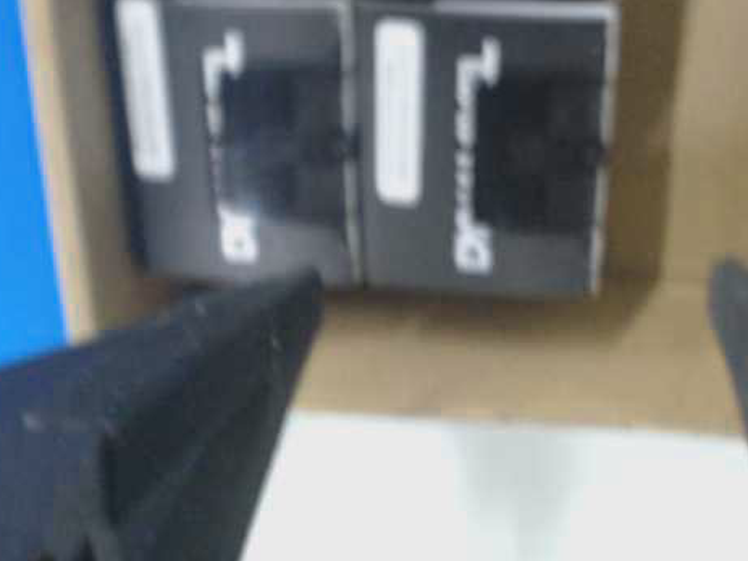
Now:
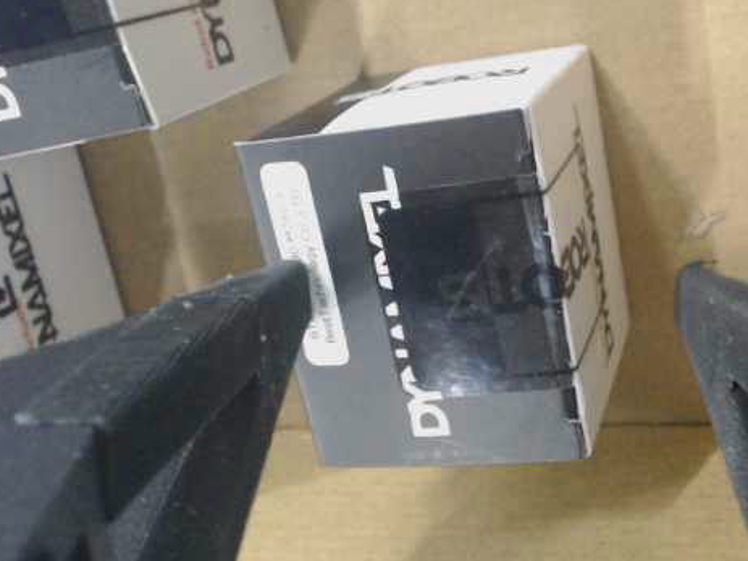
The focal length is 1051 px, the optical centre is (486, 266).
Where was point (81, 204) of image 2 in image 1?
hidden
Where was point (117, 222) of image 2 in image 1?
hidden
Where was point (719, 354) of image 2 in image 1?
moved
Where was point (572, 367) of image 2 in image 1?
moved
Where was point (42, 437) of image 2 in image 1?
on the gripper
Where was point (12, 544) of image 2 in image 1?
on the gripper
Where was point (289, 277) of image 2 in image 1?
on the gripper
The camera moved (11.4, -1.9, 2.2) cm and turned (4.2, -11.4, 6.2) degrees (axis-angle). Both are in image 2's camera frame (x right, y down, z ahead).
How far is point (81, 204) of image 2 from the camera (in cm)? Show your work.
Match in image 1: hidden, so can't triangulate
Depth ≈ 23.4 cm
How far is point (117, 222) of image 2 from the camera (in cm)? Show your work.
Match in image 1: hidden, so can't triangulate
Depth ≈ 23.8 cm
